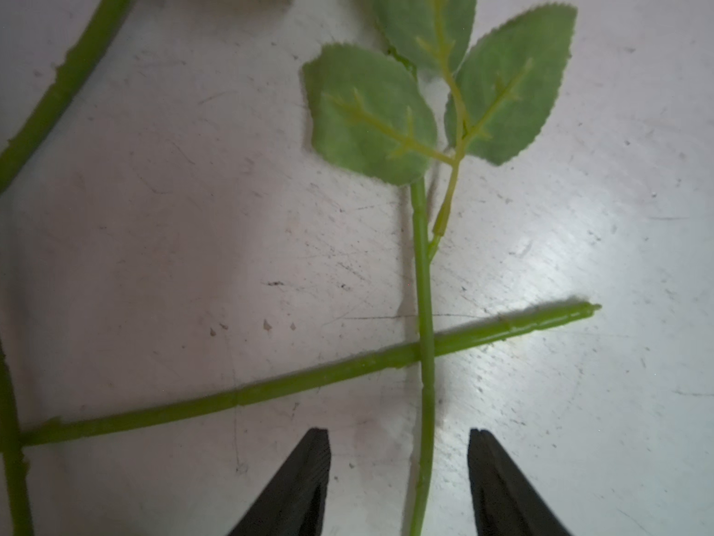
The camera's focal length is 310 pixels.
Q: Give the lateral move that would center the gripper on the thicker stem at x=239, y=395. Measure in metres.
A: 0.058 left
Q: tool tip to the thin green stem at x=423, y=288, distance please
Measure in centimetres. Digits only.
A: 4.8
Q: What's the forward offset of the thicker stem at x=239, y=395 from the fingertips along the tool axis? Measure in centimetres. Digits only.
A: 2.1
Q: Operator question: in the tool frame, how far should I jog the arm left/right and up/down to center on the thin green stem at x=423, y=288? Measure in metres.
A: 0.009 right / 0.035 up
